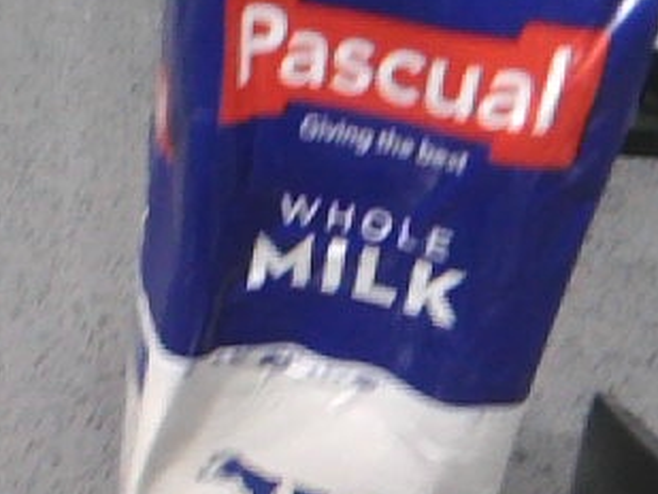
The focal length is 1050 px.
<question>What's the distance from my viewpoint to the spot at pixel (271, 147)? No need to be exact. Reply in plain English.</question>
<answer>Judging by eye, the spot at pixel (271, 147) is 0.17 m from the camera.</answer>
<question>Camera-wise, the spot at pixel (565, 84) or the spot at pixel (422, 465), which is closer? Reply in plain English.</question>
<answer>Comparing the spot at pixel (565, 84) and the spot at pixel (422, 465), the smaller distance from the camera belongs to the spot at pixel (565, 84).</answer>
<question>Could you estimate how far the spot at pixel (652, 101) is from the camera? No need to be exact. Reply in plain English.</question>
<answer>From the lens, the spot at pixel (652, 101) is about 0.53 m away.</answer>
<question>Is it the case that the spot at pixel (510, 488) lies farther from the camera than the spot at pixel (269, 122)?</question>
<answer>Yes.</answer>
